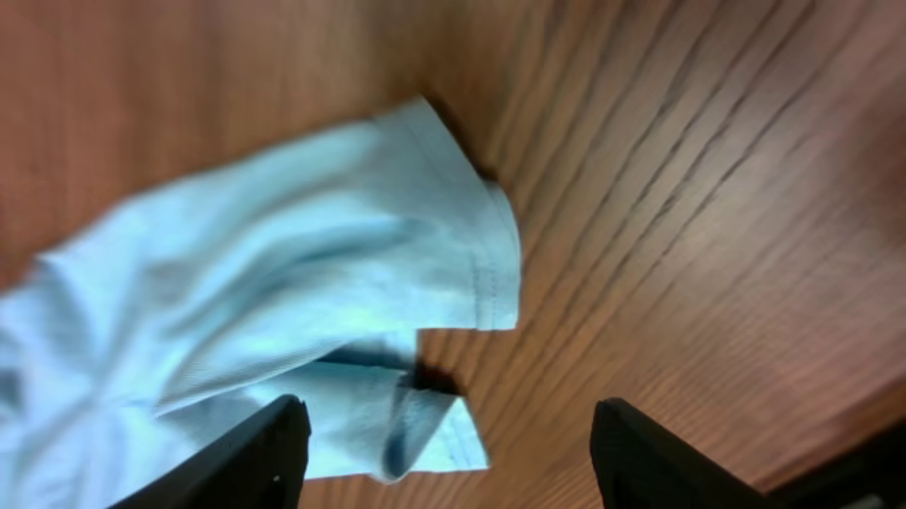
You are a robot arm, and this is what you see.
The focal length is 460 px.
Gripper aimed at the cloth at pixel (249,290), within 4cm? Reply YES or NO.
NO

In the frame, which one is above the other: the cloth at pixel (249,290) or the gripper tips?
the cloth at pixel (249,290)

